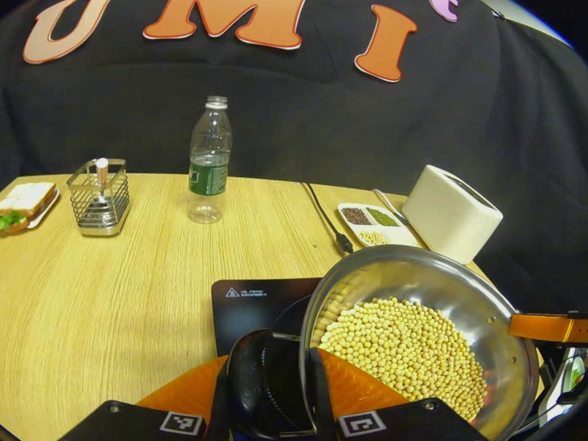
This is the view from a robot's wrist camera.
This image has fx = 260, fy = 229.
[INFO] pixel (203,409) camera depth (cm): 6.8
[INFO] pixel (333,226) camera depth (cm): 46.9
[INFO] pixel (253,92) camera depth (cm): 53.9
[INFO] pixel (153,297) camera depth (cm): 26.0
